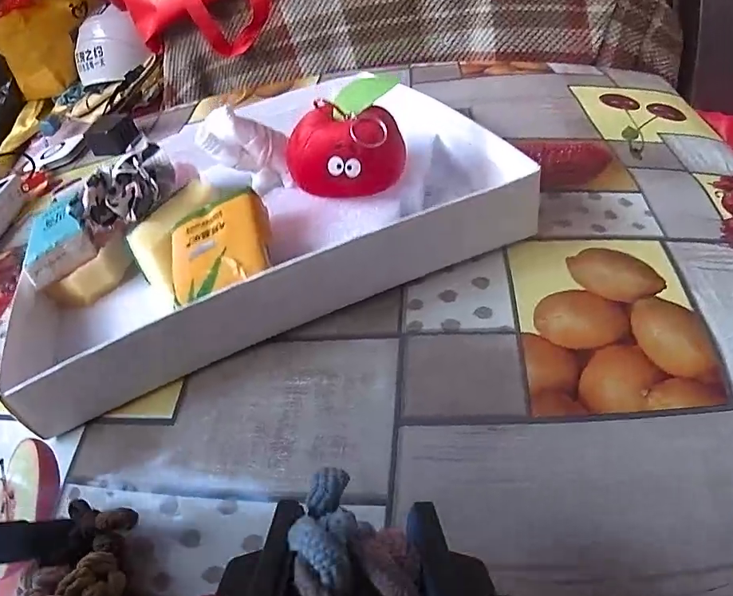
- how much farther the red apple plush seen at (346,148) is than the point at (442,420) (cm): 6
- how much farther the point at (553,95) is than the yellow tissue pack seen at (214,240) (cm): 18
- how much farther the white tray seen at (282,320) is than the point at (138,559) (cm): 7
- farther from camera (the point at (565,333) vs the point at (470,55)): point at (470,55)
